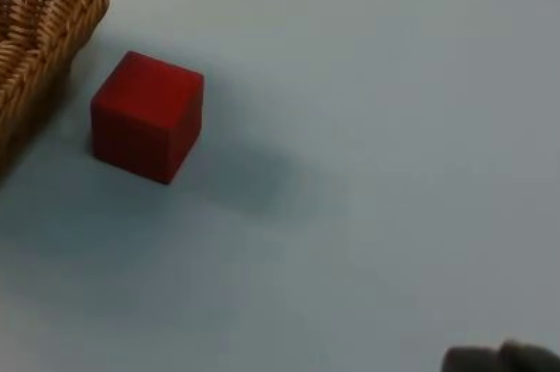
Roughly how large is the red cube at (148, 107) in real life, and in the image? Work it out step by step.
Physical size ≈ 6.8 cm
Edge pixels: (127, 171), (164, 61)
Size in the image = √((164 − 127)² + (171 − 61)²) = 116 px
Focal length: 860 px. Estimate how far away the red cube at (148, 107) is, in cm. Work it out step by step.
Depth = focal length × physical size ÷ size in the image = 860 × 6.8 ÷ 116 = 50.4 cm
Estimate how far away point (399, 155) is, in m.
0.52
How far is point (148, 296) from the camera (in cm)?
45.5
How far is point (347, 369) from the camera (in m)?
0.43
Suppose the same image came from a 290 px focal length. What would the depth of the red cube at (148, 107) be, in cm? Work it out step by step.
Depth = focal length × physical size ÷ size in the image = 290 × 6.8 ÷ 116 = 17.0 cm
